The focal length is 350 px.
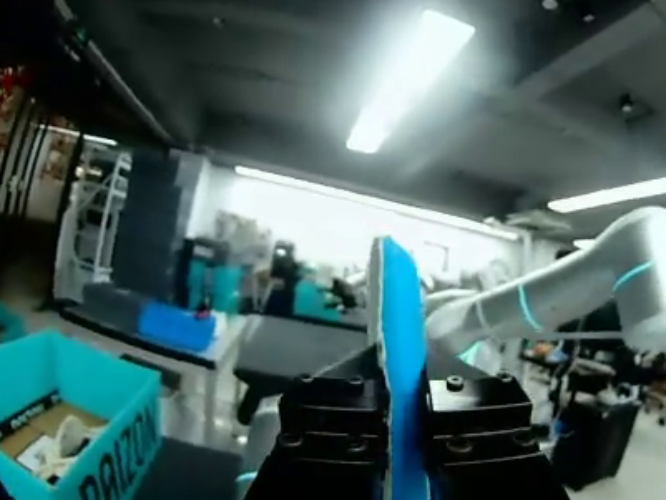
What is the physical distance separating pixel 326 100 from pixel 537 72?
2260mm

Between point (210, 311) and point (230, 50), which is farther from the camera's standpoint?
point (230, 50)

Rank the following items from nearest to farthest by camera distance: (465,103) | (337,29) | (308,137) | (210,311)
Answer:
(210,311)
(337,29)
(465,103)
(308,137)

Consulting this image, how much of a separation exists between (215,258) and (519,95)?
93.60 inches

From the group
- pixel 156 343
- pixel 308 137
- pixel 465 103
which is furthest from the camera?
pixel 308 137

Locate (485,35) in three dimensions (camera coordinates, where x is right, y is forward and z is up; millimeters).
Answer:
(1050, 2030, 1562)

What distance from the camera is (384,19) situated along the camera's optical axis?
2.193 meters

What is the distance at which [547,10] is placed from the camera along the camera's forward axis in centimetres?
154.8

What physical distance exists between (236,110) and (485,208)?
3.772 metres

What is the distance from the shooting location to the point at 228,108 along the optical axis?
169.32 inches

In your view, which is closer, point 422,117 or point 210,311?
point 210,311

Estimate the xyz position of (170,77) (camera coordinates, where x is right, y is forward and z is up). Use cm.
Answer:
(-208.4, 357.7, 198.6)

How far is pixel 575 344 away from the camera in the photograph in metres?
1.756

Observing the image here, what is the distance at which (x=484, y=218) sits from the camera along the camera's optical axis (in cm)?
472.7

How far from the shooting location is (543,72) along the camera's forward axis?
1810mm

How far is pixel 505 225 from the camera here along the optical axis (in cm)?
483.3

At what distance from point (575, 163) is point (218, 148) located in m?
4.602

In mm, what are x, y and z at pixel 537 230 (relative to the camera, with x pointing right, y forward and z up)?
(3189, 4860, 276)

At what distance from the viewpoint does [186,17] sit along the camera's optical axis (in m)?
2.526

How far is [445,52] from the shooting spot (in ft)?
5.657

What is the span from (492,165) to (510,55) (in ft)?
6.526

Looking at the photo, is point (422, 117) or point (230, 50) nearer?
point (230, 50)

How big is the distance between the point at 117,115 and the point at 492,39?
464.3cm
